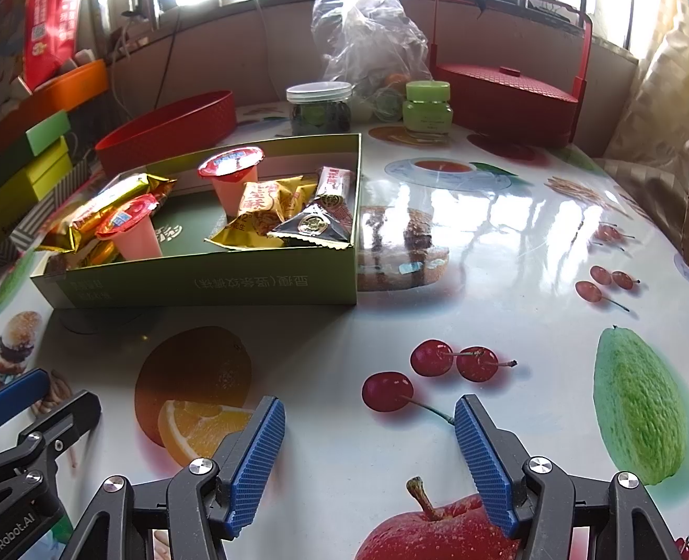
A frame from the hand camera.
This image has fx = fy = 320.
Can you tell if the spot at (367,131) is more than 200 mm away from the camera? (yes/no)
Yes
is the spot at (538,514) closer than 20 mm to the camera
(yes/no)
No
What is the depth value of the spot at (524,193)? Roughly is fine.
237 mm
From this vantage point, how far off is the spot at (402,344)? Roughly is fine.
140 mm
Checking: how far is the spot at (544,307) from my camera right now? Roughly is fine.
148 mm
